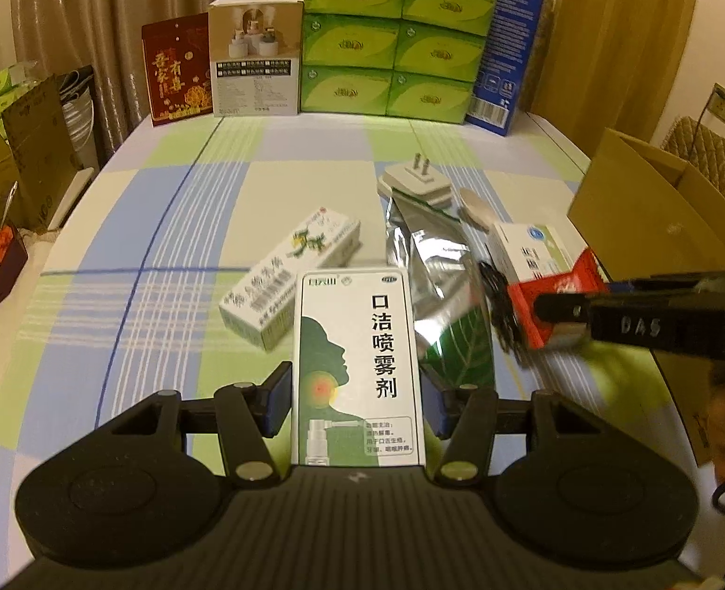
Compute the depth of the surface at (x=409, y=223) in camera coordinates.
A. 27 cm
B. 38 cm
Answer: A. 27 cm
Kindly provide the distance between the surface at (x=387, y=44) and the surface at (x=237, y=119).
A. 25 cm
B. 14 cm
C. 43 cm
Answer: A. 25 cm
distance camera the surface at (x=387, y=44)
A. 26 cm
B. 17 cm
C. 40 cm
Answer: C. 40 cm
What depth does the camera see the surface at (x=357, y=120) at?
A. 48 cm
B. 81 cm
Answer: A. 48 cm
